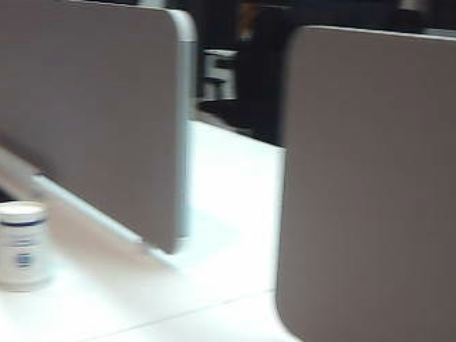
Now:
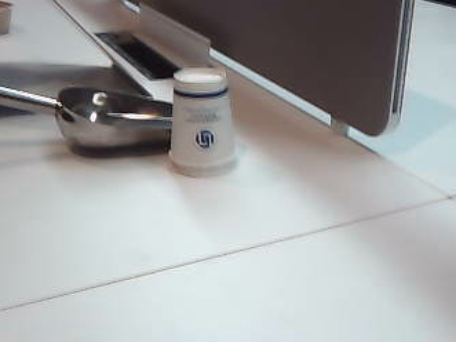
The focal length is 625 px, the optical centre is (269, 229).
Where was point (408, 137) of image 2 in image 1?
[197, 254]
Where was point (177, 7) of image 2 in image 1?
[8, 138]
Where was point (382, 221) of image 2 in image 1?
[169, 322]
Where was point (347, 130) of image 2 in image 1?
[148, 249]
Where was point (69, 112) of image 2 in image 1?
out of view
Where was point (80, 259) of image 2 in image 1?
out of view
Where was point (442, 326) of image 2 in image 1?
out of view
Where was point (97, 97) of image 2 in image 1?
out of view
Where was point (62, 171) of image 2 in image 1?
out of view
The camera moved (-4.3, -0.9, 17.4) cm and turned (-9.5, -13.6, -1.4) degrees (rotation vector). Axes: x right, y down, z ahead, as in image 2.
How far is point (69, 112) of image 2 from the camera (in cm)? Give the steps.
Same point in image 1: out of view, so can't triangulate
Depth ≈ 66.6 cm
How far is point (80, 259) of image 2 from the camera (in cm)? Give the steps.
Same point in image 1: out of view, so can't triangulate
Depth ≈ 50.5 cm
